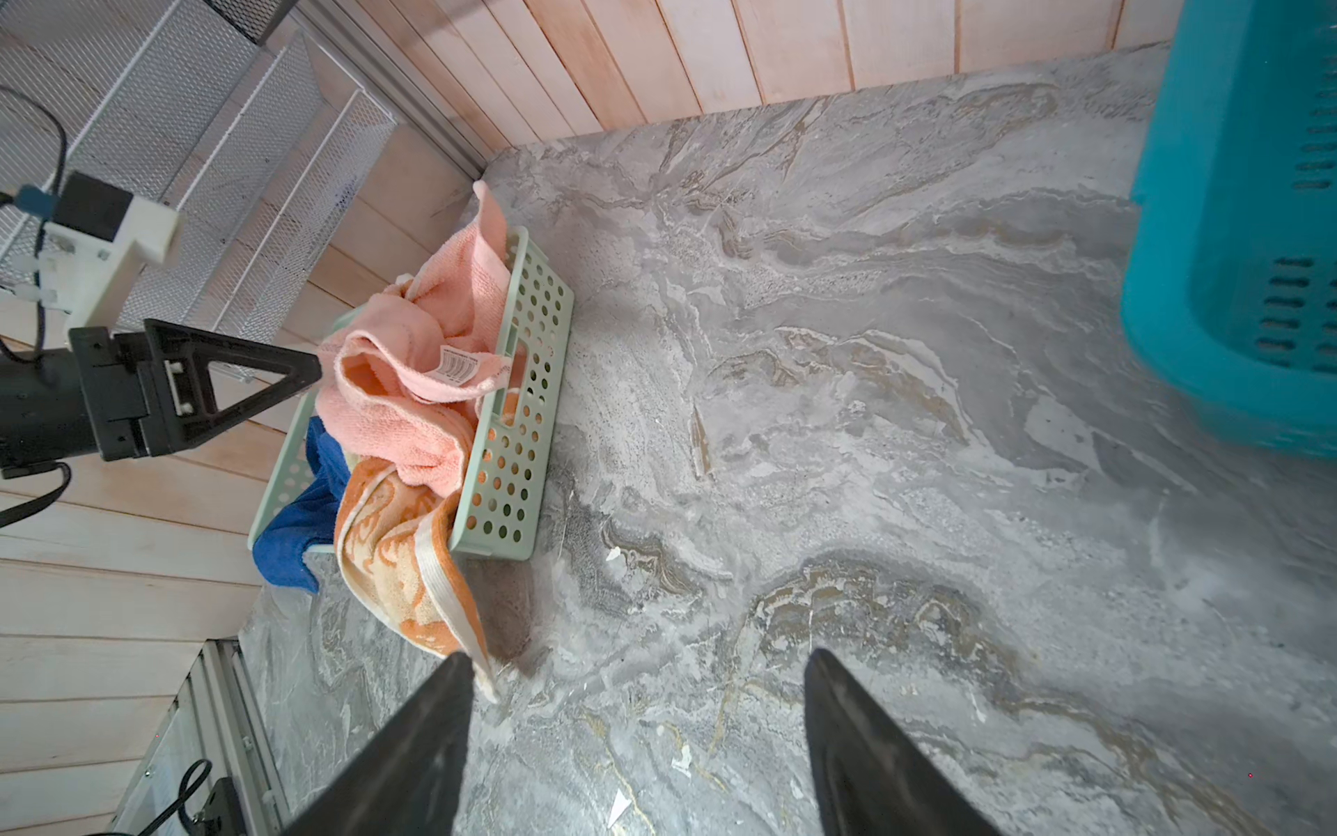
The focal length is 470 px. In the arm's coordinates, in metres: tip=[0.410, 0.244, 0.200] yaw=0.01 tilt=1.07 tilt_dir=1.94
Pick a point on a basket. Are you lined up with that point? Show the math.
Basket: at (512, 439)
Where the gripper would land if it went straight down: (834, 677)
Gap right in the image ≈ -0.193 m
Gap up in the image ≈ 0.151 m
Image right, in the arm's axes = (cos(yaw), sin(yaw)) = (cos(0.01), sin(0.01)) = (1.000, 0.010)
Image up, in the arm's axes = (-sin(yaw), cos(yaw)) = (-0.010, 1.000)
Move = gap right × image right + gap up × image up = -0.193 × (1.000, 0.010) + 0.151 × (-0.010, 1.000) = (-0.195, 0.149) m
New position = tip + move = (0.410, 0.244) + (-0.195, 0.149) = (0.215, 0.393) m
Length of the move = √((-0.195)² + 0.149²) = 0.245 m
Lined up (within 0.02 m)? 0.245 ≥ 0.02, so no
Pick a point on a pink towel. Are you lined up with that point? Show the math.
Pink towel: at (397, 402)
Where the gripper would land if it went straight down: (834, 677)
Gap right in the image ≈ -0.232 m
Gap up in the image ≈ 0.160 m
Image right, in the arm's axes = (cos(yaw), sin(yaw)) = (cos(0.01), sin(0.01)) = (1.000, 0.010)
Image up, in the arm's axes = (-sin(yaw), cos(yaw)) = (-0.010, 1.000)
Move = gap right × image right + gap up × image up = -0.232 × (1.000, 0.010) + 0.160 × (-0.010, 1.000) = (-0.234, 0.158) m
New position = tip + move = (0.410, 0.244) + (-0.234, 0.158) = (0.176, 0.402) m
Length of the move = √((-0.234)² + 0.158²) = 0.282 m
Lined up (within 0.02 m)? 0.282 ≥ 0.02, so no
